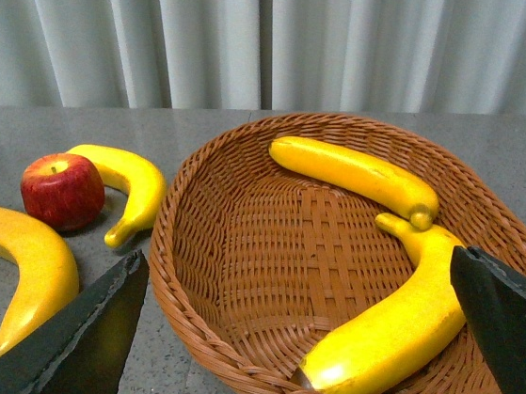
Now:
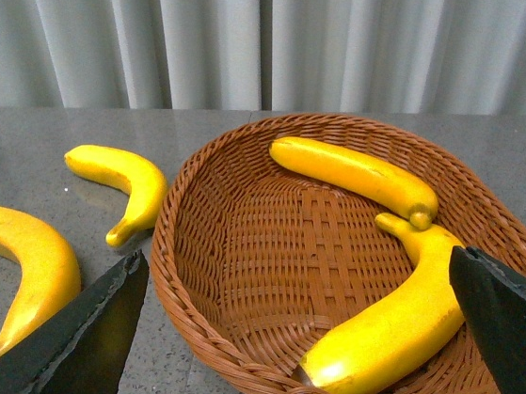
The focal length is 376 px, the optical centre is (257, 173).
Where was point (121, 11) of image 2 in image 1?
[120, 10]
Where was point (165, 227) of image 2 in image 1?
[163, 227]
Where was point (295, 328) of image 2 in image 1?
[295, 330]
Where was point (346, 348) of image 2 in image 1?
[346, 350]
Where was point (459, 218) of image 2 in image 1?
[460, 218]
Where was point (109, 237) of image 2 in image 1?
[108, 237]
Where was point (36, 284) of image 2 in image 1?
[33, 285]
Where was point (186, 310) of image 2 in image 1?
[185, 312]
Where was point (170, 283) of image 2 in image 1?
[169, 284]
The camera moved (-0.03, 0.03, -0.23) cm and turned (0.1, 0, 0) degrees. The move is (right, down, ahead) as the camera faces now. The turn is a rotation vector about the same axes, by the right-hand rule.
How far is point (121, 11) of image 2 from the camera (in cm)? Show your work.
In image 1: (120, 10)
Lens distortion: small
Without the rotation = (120, 10) rotated by (-0.1, 0, 0) degrees = (120, 11)
Shift in x = 120 - 121 = -1 px, too small to triangulate
Depth ≈ 59.3 cm
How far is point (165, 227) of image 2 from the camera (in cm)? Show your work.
In image 1: (163, 227)
Lens distortion: small
Without the rotation = (163, 227) rotated by (-0.1, 0, 0) degrees = (163, 228)
Shift in x = 163 - 165 = -2 px, too small to triangulate
Depth ≈ 26.8 cm
